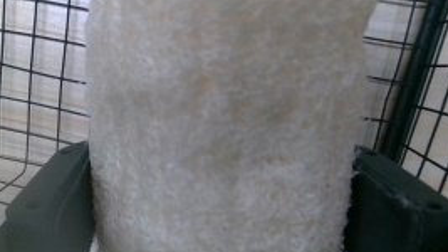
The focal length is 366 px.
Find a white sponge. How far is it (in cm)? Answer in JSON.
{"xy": [225, 143], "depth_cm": 6.1}
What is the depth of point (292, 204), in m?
0.07
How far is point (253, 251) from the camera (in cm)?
6.8
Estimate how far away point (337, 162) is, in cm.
6.8
